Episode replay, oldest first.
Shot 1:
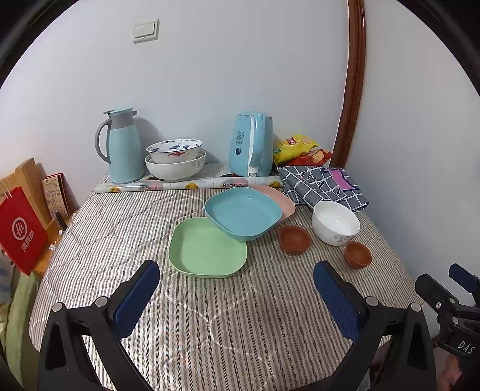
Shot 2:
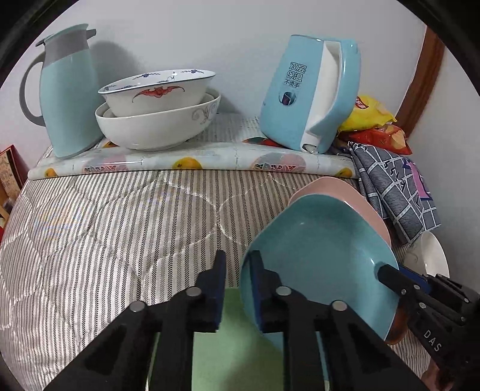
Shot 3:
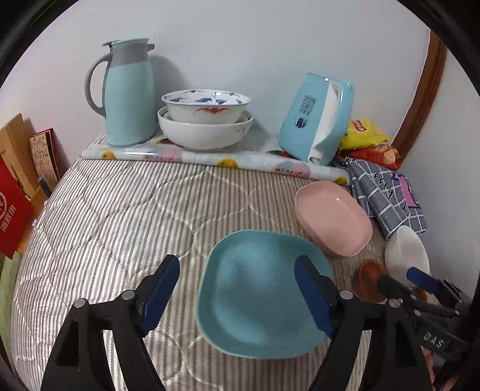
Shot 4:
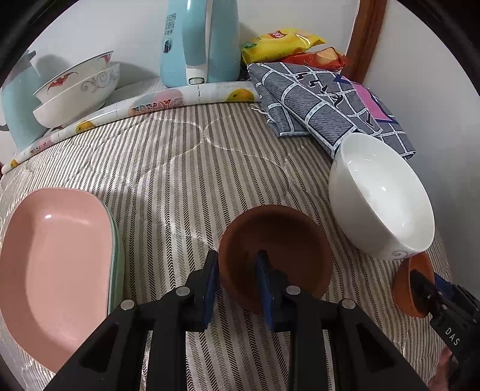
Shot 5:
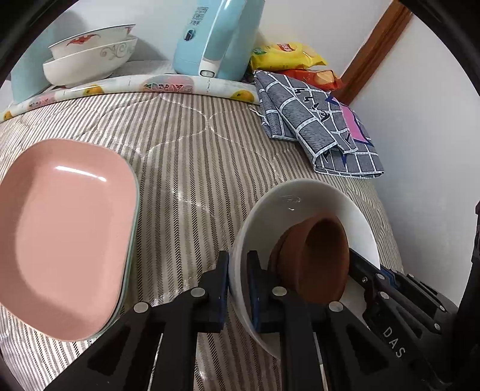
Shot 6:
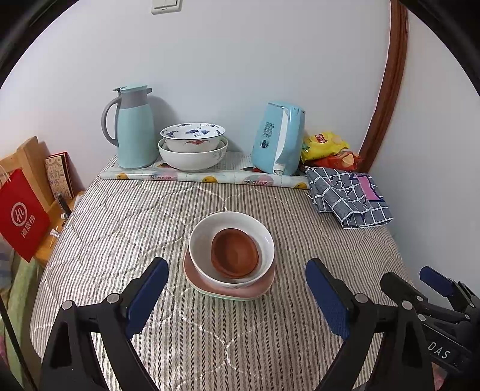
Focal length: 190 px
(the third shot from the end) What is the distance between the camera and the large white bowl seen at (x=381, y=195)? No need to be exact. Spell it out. One hundred fifty millimetres
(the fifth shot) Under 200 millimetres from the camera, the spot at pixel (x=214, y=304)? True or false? True
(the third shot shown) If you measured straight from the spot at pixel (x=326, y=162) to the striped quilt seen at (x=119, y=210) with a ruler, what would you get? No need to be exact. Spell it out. Four hundred twenty-six millimetres
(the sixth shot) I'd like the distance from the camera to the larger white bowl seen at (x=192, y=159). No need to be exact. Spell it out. Four hundred twenty-two millimetres
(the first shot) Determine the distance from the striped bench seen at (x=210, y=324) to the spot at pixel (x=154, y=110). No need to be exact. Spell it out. Six hundred forty-nine millimetres
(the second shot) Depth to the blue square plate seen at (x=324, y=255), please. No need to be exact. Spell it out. One hundred fifty-two millimetres
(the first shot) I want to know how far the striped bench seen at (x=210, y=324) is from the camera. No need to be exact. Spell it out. Two hundred thirty-eight millimetres
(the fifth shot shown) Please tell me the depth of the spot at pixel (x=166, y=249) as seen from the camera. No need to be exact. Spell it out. One hundred thirty-five millimetres
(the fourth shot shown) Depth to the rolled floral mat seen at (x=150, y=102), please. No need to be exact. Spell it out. Two hundred six millimetres
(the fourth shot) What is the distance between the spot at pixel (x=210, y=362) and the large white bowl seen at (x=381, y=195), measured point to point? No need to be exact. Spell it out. Two hundred thirteen millimetres
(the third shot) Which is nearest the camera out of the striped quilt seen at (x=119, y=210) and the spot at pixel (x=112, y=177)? The striped quilt seen at (x=119, y=210)
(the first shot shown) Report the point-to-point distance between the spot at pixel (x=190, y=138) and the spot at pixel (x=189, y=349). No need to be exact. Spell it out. Six hundred thirty millimetres
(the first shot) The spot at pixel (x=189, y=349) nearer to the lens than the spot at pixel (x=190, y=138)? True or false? True
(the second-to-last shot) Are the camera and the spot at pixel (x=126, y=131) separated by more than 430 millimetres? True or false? False
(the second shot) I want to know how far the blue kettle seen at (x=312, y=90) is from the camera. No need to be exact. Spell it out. Two hundred eight millimetres
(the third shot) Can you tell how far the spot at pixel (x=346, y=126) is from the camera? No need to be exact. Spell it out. Two hundred fifty-nine millimetres
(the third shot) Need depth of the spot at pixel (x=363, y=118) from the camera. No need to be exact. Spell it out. Four hundred thirty-eight millimetres
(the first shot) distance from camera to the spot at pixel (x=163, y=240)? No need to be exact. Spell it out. Three hundred sixty-five millimetres
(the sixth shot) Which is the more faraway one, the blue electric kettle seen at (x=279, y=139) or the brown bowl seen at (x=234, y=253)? The blue electric kettle
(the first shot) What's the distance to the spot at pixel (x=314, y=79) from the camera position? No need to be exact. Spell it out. Five hundred forty-six millimetres
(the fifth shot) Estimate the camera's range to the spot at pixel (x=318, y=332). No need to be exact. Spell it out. Sixty-five millimetres
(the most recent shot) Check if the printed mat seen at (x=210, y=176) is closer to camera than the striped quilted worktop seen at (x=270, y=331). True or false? False
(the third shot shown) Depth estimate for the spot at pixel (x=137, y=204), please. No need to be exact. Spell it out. Two hundred fifty-nine millimetres
